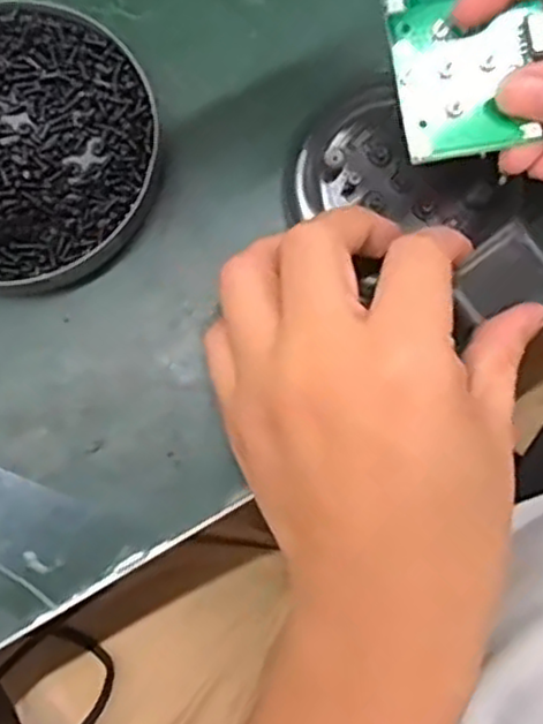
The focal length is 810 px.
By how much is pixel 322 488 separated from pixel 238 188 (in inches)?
5.13

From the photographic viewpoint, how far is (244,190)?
319 mm

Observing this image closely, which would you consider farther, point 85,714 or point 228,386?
point 85,714

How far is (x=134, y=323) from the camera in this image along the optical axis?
30.9 cm

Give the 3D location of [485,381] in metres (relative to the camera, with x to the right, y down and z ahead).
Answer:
(0.070, 0.005, 0.279)

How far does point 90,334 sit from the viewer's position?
12.13 inches

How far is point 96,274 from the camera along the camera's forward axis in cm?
31.2

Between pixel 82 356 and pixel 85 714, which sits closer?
pixel 82 356

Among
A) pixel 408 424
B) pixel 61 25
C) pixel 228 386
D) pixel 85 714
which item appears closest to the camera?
pixel 408 424

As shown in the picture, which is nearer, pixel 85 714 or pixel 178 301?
pixel 178 301

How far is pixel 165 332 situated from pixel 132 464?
5.1 cm

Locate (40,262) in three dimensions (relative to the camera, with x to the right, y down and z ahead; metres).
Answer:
(-0.086, -0.037, 0.292)

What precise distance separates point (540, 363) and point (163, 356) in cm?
30.7

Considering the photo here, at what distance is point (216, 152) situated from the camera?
0.321 m

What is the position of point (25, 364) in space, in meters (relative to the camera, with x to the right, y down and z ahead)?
(-0.095, 0.001, 0.306)

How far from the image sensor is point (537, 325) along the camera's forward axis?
0.292 metres

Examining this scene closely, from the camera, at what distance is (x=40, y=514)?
11.84 inches

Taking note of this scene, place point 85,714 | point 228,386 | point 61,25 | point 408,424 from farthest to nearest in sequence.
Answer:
point 85,714
point 61,25
point 228,386
point 408,424

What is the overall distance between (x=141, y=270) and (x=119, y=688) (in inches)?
9.98

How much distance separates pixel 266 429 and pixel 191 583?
9.34 inches

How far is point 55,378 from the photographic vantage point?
1.003 feet

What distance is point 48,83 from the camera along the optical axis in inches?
11.87

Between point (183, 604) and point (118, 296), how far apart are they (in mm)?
223
